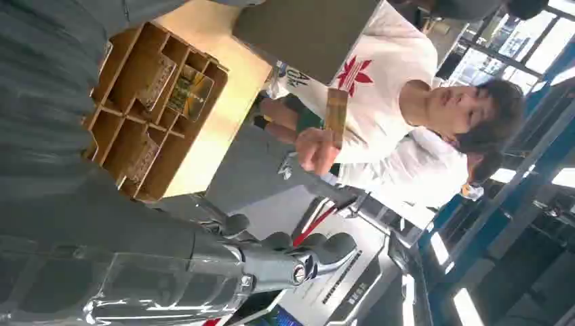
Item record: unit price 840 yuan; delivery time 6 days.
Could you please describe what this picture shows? The picture shows a tilted indoor view of a dark robotic hand near a wooden compartmented tray on a table, with a person in a white shirt bearing a red design standing nearby and holding a small object.
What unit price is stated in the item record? The stated unit price is 840 yuan.
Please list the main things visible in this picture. Compartmented wooden tray, robotic hand, people, table, ceiling lights
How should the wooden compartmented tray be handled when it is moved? It should be kept level and supported from beneath so that its contents do not spill.
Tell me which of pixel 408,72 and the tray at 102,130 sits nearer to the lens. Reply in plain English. I'd say the tray at 102,130.
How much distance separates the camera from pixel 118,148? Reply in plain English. Around 341mm.
